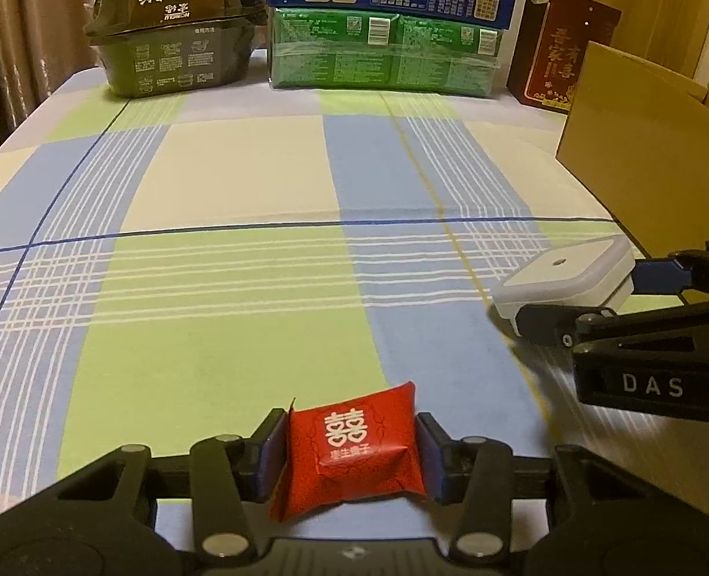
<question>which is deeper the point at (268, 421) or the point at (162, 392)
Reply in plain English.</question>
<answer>Checking the point at (268, 421) against the point at (162, 392), the farther from the camera turns out to be the point at (162, 392).</answer>
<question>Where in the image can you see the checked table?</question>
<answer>(222, 190)</answer>
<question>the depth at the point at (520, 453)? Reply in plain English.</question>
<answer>The estimated depth of the point at (520, 453) from the camera is 16.5 centimetres.</answer>
